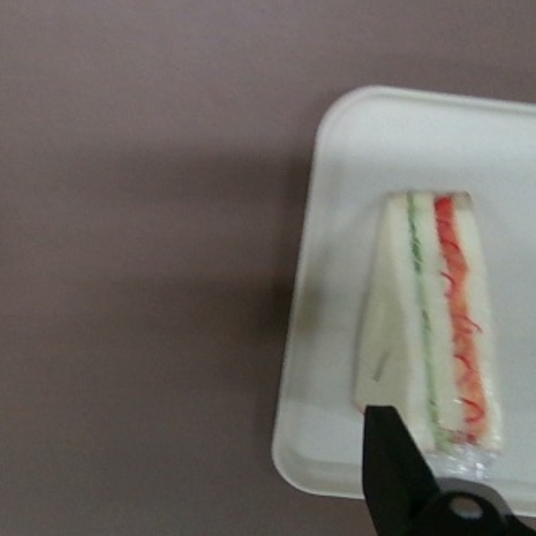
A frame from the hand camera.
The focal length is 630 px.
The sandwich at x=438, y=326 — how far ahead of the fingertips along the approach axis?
16.0 centimeters.
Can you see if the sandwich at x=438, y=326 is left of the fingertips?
No.
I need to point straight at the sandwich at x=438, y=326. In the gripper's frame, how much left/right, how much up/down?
Right 12.1 centimeters / down 3.4 centimeters.
